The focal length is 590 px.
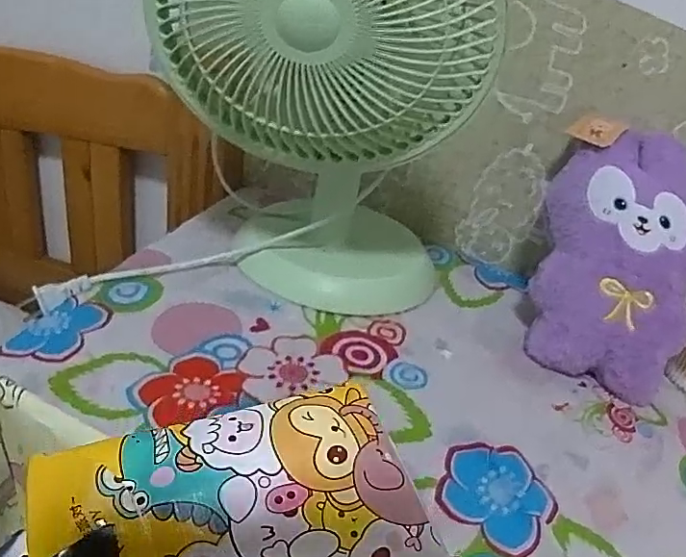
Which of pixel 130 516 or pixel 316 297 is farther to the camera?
pixel 316 297

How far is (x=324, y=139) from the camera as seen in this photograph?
36.0cm

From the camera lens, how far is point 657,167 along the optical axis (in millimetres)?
443

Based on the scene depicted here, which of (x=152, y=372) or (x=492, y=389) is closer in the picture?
(x=152, y=372)

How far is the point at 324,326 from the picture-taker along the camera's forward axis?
0.428 m

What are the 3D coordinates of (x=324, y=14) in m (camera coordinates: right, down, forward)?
(-0.005, -0.145, 0.302)

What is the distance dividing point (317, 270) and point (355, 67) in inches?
6.87

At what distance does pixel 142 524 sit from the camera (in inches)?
3.56

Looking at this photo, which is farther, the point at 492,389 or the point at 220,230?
the point at 220,230

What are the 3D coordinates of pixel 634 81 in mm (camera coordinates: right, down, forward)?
(259, -184, 460)

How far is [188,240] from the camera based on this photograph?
500mm

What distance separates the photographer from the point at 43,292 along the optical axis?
1.282 feet

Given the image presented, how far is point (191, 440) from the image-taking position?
10.3 centimetres

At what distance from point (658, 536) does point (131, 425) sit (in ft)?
1.087

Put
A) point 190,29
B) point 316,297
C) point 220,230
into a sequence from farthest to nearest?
point 220,230, point 316,297, point 190,29

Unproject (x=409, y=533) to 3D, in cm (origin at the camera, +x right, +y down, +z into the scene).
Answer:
(1.2, 4.3, 9.5)

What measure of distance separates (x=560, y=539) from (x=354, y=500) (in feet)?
0.834

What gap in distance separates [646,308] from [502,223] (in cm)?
18.5

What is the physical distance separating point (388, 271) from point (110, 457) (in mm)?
382

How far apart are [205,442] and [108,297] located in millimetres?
340

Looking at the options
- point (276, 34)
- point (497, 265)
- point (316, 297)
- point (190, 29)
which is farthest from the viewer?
point (497, 265)

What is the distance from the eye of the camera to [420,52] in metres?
0.318

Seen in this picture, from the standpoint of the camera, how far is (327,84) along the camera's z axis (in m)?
0.330
